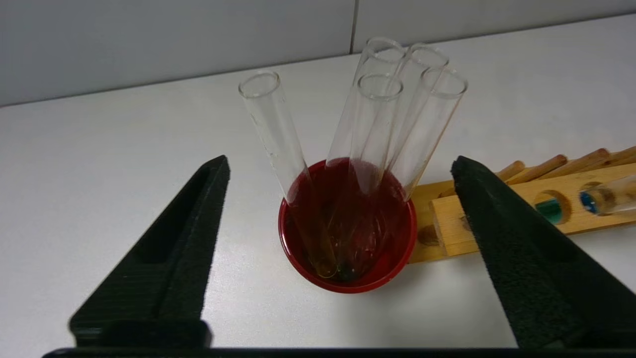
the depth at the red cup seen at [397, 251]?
Approximately 7.6 in.
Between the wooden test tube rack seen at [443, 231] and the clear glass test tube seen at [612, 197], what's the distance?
Approximately 4.0 in.
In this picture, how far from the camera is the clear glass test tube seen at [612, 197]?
Approximately 7.3 in.
